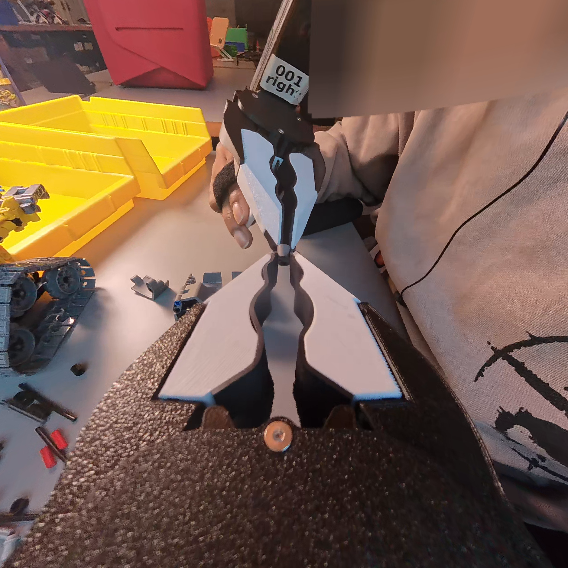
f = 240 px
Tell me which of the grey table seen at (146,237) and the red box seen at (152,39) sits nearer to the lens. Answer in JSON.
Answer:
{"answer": "grey table"}
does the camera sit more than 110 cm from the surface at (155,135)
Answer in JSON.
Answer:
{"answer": false}
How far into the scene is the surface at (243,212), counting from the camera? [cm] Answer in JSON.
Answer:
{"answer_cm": 19}
